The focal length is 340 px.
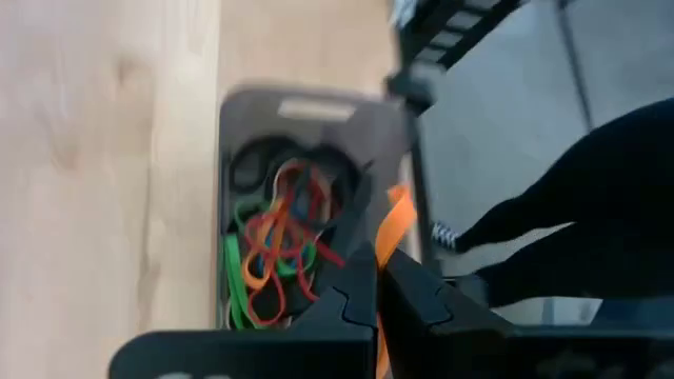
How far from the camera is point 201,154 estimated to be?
0.274 meters

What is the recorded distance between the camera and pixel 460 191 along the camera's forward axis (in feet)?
4.551

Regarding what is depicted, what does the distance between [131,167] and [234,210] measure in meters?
0.081

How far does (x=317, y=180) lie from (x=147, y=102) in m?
0.149

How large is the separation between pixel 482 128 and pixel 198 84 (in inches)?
57.63

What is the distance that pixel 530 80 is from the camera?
5.679ft

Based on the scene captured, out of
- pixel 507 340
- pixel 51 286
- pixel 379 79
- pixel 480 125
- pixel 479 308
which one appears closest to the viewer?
pixel 507 340

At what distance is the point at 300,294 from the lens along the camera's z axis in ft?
0.772

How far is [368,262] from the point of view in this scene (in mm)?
88

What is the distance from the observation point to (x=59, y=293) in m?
0.220

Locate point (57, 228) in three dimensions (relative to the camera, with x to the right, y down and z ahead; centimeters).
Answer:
(-19.1, 2.4, 22.9)

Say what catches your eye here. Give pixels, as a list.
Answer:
- orange rubber band (397, 223)

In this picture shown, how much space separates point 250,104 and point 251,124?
0.68 inches

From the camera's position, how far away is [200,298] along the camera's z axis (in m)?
0.247

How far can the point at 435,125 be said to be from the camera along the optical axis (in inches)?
56.56

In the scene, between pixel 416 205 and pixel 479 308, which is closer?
pixel 479 308

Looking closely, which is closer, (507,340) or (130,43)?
(507,340)

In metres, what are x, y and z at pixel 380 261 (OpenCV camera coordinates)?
(0.011, 0.018, 0.090)
